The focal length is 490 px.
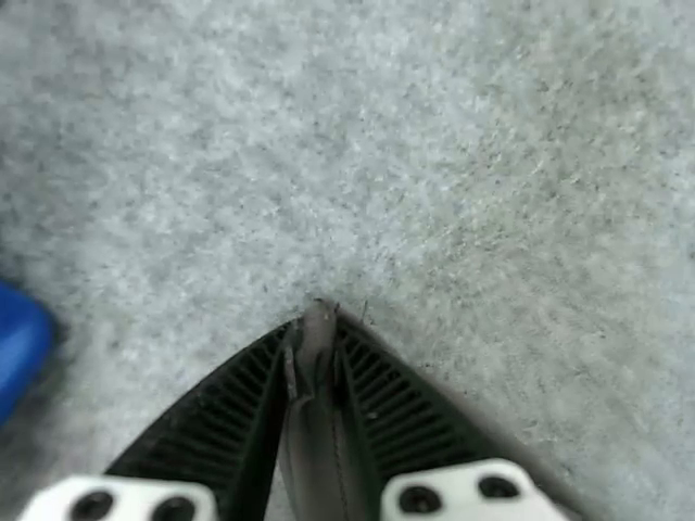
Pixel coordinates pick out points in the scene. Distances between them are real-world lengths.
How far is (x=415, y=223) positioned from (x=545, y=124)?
4.2cm

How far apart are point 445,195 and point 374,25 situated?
4.4cm

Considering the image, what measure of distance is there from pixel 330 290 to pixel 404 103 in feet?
0.162

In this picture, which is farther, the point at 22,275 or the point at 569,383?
the point at 569,383

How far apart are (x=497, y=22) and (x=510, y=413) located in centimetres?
10.6

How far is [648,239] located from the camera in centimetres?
14.0

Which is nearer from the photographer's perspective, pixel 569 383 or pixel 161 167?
pixel 161 167

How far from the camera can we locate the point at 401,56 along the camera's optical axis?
117 mm

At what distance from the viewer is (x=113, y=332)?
4.71 inches

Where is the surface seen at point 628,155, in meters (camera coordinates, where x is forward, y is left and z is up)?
(0.133, -0.079, 0.027)

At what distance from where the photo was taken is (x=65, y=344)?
0.118 m

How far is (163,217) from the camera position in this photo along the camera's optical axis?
116 mm

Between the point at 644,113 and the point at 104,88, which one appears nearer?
the point at 104,88

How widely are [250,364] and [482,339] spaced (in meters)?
0.067

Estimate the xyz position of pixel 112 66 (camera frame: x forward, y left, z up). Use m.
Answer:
(0.107, 0.048, 0.041)

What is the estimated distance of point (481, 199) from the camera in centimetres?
12.8

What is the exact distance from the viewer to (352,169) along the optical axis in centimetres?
12.1

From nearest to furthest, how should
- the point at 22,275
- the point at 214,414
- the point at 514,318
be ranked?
the point at 214,414 < the point at 22,275 < the point at 514,318

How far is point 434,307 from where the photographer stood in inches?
5.24

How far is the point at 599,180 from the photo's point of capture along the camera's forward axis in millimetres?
133

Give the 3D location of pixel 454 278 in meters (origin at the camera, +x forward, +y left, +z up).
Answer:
(0.132, -0.032, -0.006)

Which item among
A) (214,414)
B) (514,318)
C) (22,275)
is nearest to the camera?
(214,414)

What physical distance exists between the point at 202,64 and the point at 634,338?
141mm
